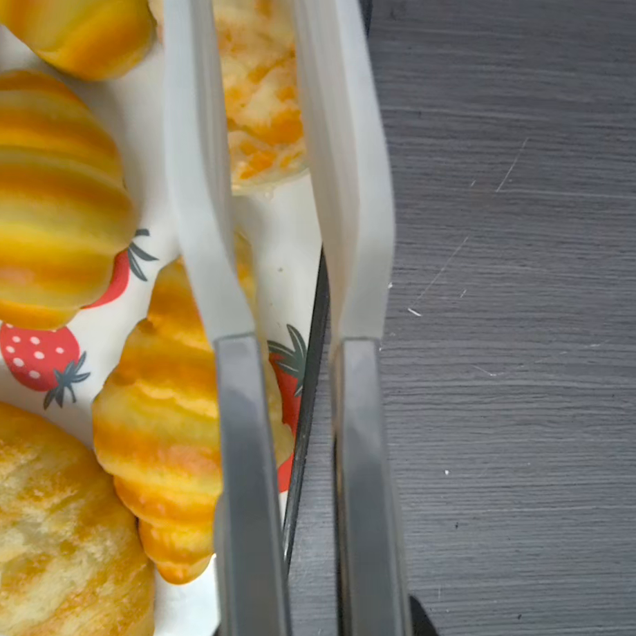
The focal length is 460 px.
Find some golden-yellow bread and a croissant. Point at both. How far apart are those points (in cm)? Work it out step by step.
Golden-yellow bread: pixel (50, 565), depth ~ 17.9 cm
Croissant: pixel (157, 404), depth ~ 17.7 cm
Difference across the image ~ 7.2 cm
Depth difference = 17.9 - 17.7 = 0.2 cm
Distance = sqrt(difference across the image**2 + depth difference**2) = sqrt(7.2**2 + 0.2**2) = 7.2 cm
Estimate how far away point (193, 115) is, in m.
0.073
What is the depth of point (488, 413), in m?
0.242
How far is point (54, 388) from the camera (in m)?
0.214
